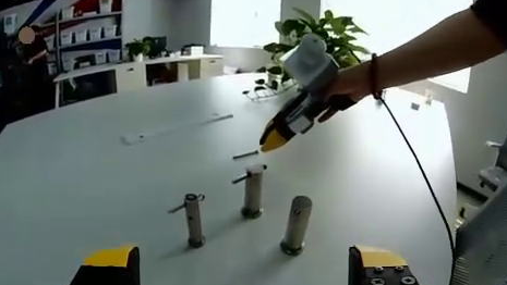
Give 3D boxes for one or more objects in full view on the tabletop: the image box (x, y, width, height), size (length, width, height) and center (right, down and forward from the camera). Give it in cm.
1. metal cylinder: [280, 196, 33, 60]; [2.2, 1.5, 6.5]; [4.3, 8.5, 21.3] cm
2. metal cylinder: [184, 194, 21, 54]; [1.5, 0.8, 6.3]; [-5.6, 8.1, 21.2] cm

